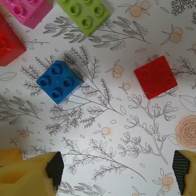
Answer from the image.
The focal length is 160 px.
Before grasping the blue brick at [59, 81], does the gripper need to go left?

Yes

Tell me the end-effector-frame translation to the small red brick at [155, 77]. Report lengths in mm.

Right 35 millimetres; up 27 millimetres; forward 71 millimetres

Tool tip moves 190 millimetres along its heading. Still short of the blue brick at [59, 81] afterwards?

No

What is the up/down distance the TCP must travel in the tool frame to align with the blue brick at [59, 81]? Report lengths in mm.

Up 20 millimetres

